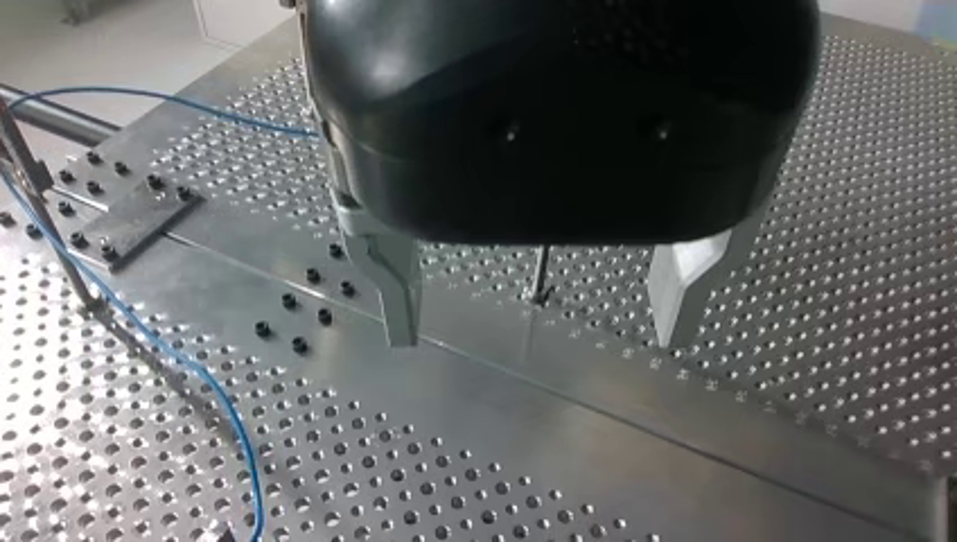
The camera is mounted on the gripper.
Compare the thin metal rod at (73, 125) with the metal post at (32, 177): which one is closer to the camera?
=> metal post
